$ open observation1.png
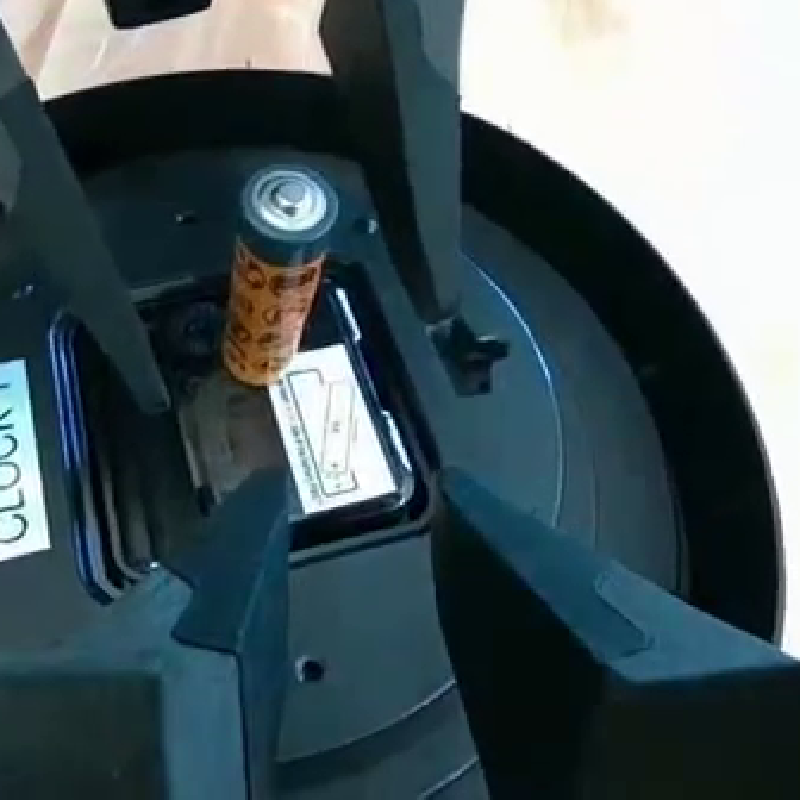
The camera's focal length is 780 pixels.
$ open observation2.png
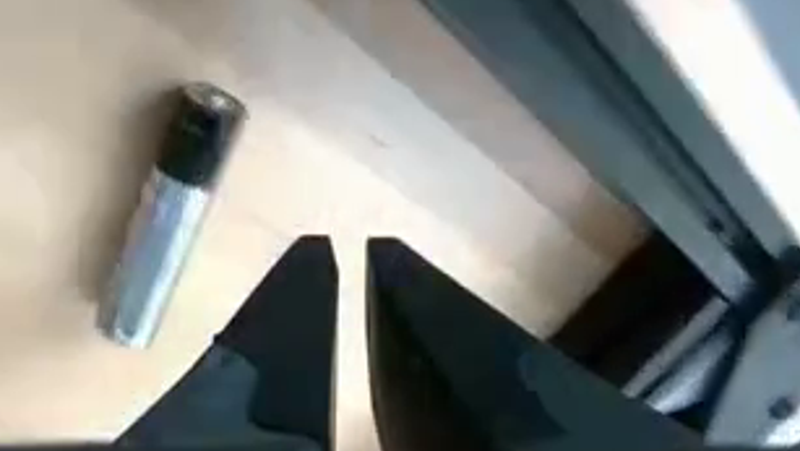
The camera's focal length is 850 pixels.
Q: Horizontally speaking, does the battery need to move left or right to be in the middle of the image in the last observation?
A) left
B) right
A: B)
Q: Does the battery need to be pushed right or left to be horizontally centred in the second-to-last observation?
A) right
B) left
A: A)
